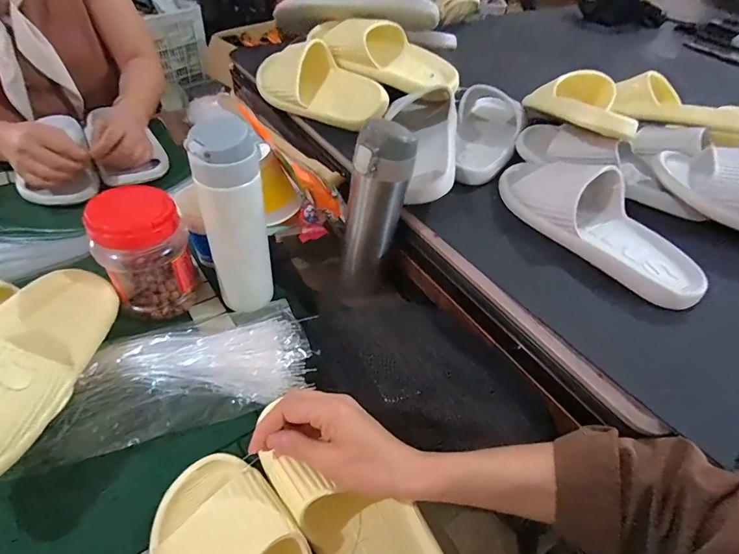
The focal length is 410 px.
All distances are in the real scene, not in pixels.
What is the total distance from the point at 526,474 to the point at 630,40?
1475 millimetres

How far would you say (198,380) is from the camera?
43.4 centimetres

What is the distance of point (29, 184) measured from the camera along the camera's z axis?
61.7cm

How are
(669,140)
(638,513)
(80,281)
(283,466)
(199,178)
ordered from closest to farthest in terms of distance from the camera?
(638,513)
(283,466)
(199,178)
(80,281)
(669,140)

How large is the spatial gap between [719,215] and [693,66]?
90.0cm

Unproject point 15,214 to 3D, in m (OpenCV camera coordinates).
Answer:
(-0.535, -0.095, 0.625)

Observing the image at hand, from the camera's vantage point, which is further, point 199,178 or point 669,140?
point 669,140

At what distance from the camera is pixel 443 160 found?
1.745 feet

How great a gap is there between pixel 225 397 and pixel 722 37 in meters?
1.63

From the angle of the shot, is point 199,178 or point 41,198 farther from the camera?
point 41,198

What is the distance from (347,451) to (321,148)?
0.49 meters

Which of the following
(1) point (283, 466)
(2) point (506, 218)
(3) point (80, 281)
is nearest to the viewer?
(1) point (283, 466)

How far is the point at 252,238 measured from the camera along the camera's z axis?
1.470 ft

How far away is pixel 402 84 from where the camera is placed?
661 millimetres

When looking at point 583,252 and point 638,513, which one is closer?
point 638,513

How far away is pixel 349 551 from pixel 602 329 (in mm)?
341

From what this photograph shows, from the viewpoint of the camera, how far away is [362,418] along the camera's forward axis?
0.34 m

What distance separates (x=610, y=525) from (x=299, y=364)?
0.29 metres

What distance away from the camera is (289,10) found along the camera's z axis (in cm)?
73.1

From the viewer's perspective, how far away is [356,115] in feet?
2.04

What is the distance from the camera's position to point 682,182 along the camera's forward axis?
0.53 metres

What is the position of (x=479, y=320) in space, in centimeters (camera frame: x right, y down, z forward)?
(12.7, 5.0, 47.6)

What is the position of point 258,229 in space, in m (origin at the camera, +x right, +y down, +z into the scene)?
(-0.121, -0.052, 0.452)
